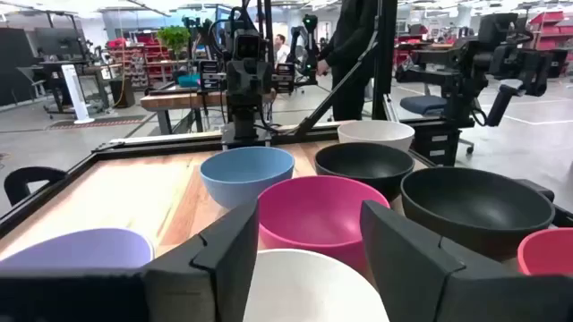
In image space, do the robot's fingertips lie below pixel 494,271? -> no
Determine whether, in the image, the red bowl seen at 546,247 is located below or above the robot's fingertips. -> below
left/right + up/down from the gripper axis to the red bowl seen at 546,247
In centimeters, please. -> 23.1 right / 11.0 down
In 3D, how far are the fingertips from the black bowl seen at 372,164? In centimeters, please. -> 43.1
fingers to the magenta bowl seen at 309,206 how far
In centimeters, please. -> 29.9
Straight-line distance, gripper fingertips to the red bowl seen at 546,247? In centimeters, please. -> 28.8
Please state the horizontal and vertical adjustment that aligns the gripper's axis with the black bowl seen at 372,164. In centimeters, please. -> 13.9 right / 12.2 down
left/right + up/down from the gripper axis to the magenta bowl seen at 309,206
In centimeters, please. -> 1.8 right / 13.9 down
